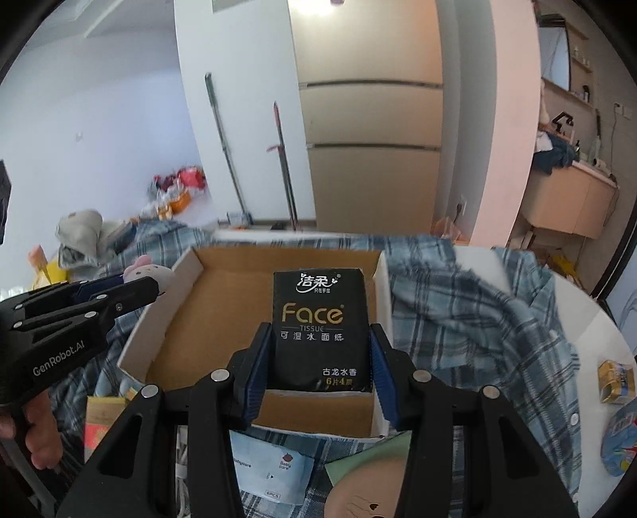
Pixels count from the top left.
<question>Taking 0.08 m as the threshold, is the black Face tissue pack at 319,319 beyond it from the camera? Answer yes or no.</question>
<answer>Yes</answer>
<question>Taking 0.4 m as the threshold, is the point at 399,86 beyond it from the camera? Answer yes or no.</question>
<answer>Yes</answer>
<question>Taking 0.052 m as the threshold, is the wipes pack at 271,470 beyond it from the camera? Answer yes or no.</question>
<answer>Yes</answer>
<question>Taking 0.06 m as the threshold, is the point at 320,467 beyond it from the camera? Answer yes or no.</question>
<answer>Yes</answer>
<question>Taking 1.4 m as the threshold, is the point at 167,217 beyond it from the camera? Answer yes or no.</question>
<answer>Yes</answer>
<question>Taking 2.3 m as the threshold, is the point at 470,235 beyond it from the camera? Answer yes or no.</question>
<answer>No</answer>
